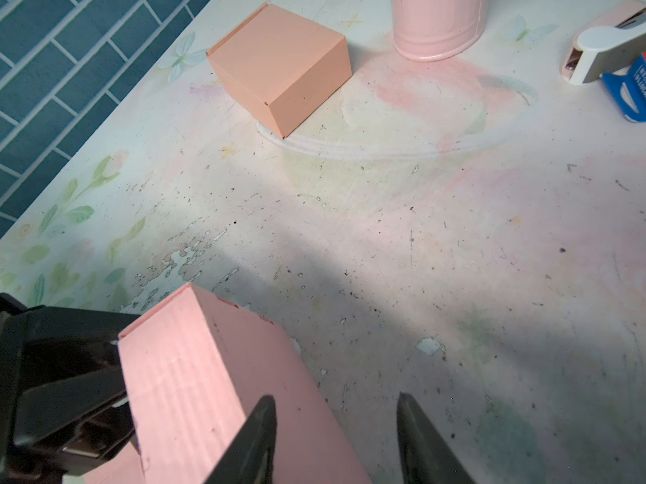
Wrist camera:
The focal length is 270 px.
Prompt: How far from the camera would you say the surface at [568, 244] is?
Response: 0.176 metres

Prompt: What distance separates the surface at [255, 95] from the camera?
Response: 0.285 metres

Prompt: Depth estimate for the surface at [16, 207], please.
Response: 0.470 metres

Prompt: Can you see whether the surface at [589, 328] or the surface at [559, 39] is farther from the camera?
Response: The surface at [559, 39]

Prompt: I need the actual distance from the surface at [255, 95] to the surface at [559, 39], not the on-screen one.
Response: 0.285 metres

